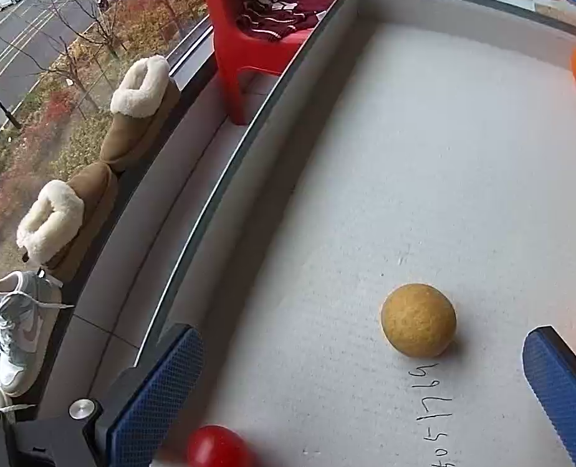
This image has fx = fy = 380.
[request] How distant is the spot at column 491, row 194 from the spot at column 204, row 53?
Options: 1401 millimetres | 902 millimetres
[reply] 902 millimetres
[request] Are the camera and the tan fruit at pixel column 418, row 319 separated by more than 300 millimetres?
Options: No | Yes
[reply] No
[request] Give the depth of the spot at column 324, row 165 relative to the camera.
Options: 26 millimetres | 94 millimetres | 181 millimetres | 49 millimetres
[reply] 181 millimetres
[request] Depth of the tray at pixel column 258, row 128 from the viewer?
Options: 113 millimetres | 81 millimetres | 159 millimetres
[reply] 159 millimetres
[request] How far does the spot at column 512, row 353 lie from the point of view of this shot?
Options: 266 millimetres | 557 millimetres | 127 millimetres
[reply] 127 millimetres
[request] How far does the spot at column 491, row 194 lie from the point of view of this shot?
Options: 160 millimetres | 319 millimetres | 80 millimetres
[reply] 160 millimetres
[request] So how far away from us is the spot at column 109, row 373 in this picture?
Options: 759 millimetres | 1258 millimetres
[reply] 759 millimetres
[request] the spot at column 204, row 53 further than 600 millimetres from cam
Options: No | Yes
[reply] Yes
